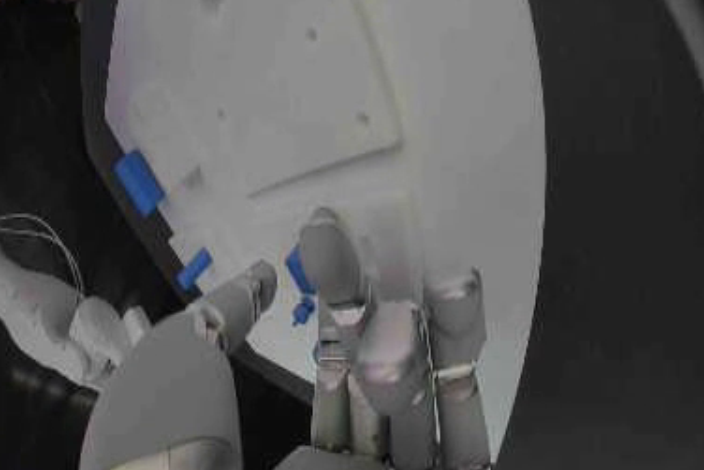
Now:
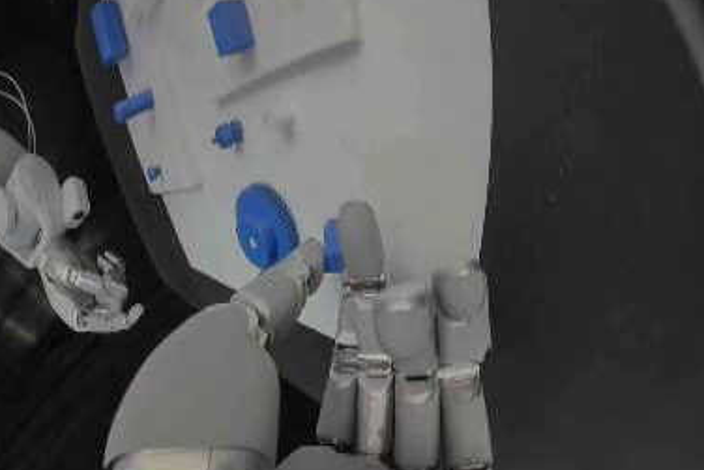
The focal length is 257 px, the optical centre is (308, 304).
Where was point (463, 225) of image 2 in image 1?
[503, 393]
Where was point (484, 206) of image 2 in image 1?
[517, 386]
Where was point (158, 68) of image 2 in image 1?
[210, 233]
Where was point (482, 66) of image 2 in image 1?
[525, 322]
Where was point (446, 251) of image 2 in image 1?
[491, 403]
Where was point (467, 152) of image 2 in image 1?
[508, 362]
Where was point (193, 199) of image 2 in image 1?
[261, 319]
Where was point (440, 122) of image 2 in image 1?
[490, 347]
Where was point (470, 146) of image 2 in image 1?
[511, 360]
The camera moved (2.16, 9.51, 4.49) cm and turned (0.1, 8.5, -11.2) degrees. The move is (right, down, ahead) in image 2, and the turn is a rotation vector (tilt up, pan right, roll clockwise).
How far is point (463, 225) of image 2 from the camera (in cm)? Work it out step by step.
In image 1: (503, 393)
Lens distortion: too large to triangulate
Depth by eye ≈ 10.2 cm
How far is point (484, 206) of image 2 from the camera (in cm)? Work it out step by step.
In image 1: (517, 386)
Lens distortion: too large to triangulate
Depth by eye ≈ 9.2 cm
